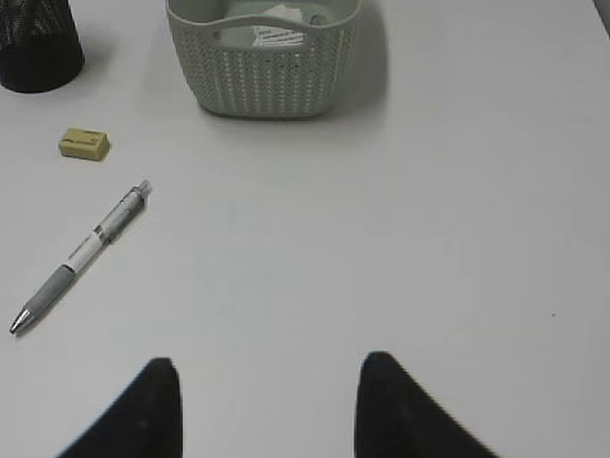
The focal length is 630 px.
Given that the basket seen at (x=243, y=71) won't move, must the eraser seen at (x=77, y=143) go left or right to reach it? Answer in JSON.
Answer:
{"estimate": "right"}
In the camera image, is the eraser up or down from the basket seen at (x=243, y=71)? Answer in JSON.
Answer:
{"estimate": "down"}
